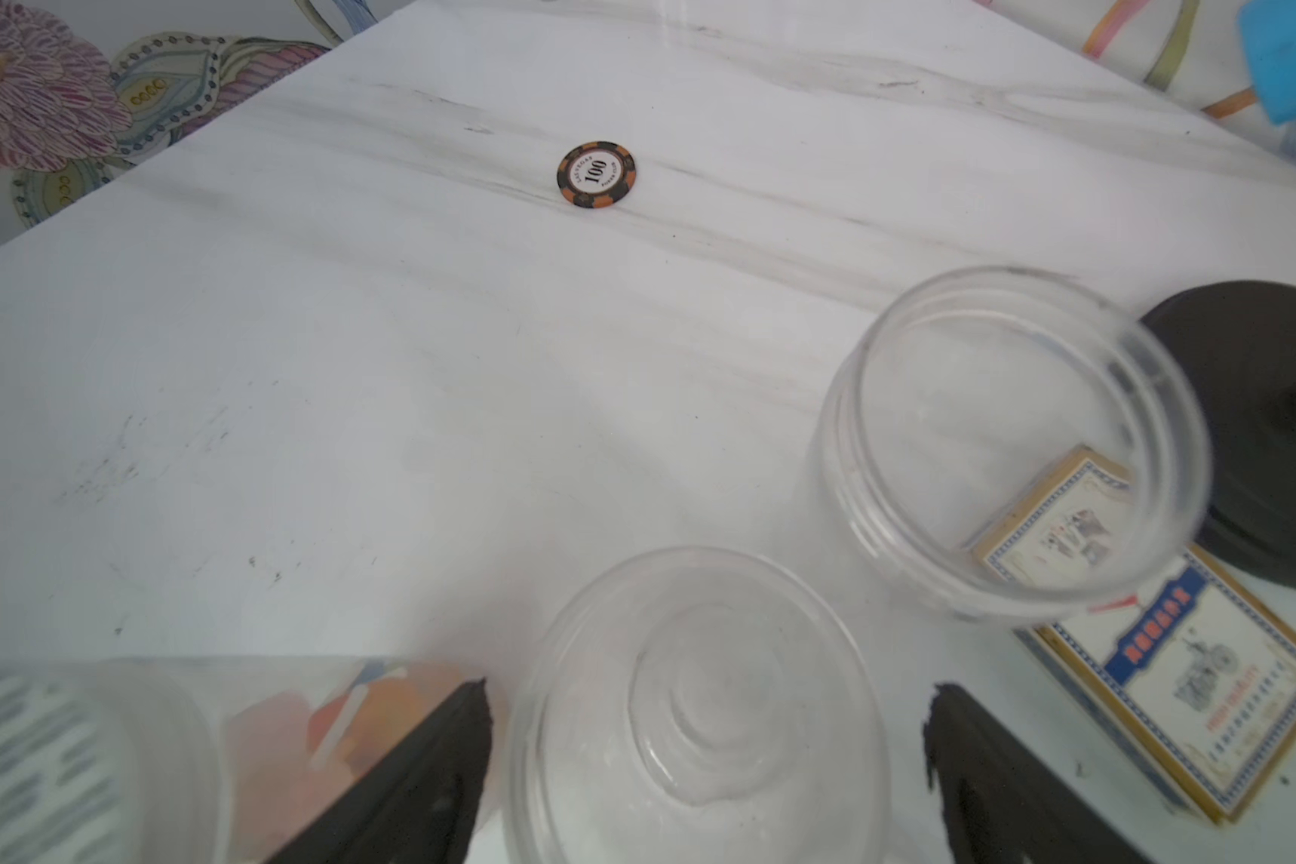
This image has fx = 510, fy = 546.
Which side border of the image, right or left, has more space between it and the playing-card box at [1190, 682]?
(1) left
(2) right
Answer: 1
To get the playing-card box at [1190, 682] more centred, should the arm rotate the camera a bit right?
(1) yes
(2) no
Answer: 1
